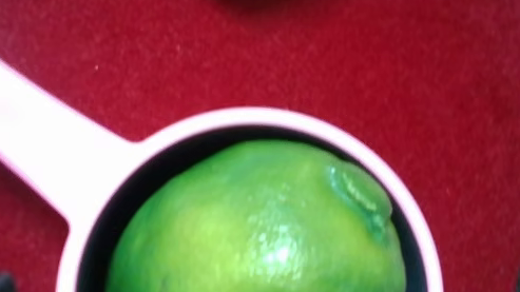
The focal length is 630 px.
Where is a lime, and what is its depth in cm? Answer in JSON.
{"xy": [256, 288], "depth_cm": 13.2}
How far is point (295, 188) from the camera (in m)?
0.141
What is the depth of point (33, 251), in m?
0.196
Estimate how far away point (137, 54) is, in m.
0.208
